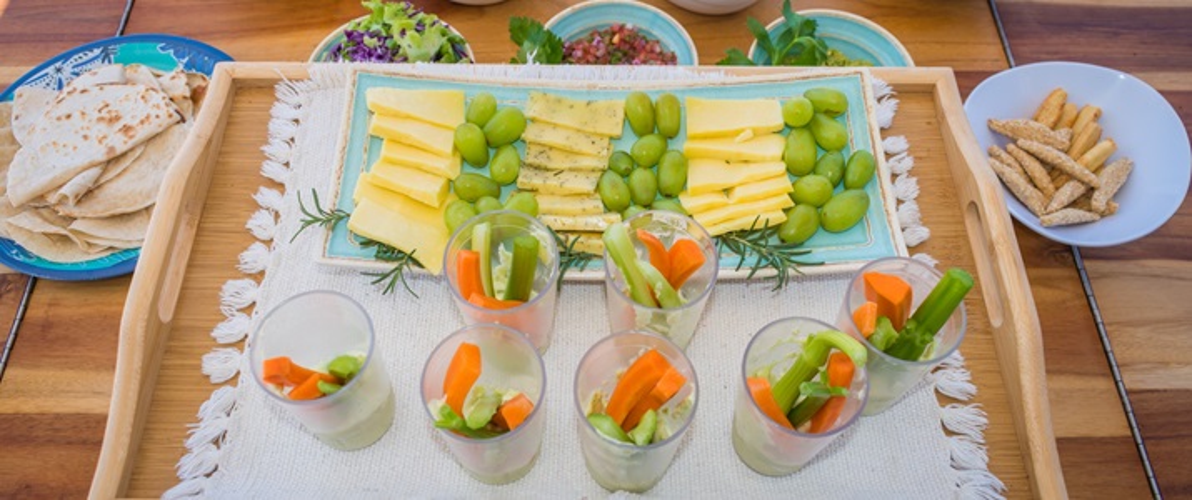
| the clear glass cup seen at (x=317, y=347) to the turquoise ceramic platter seen at (x=517, y=92) dist (cm) | 22.4 |
| straight-line distance the rosemary sprig seen at (x=764, y=252) to the flatbread seen at (x=132, y=180) (cm) | 44.5 |
| length estimate for the clear glass cup seen at (x=317, y=347) (cm) | 8.9 |
| the sliced cheese seen at (x=419, y=105) length estimate (cm) | 6.2 |
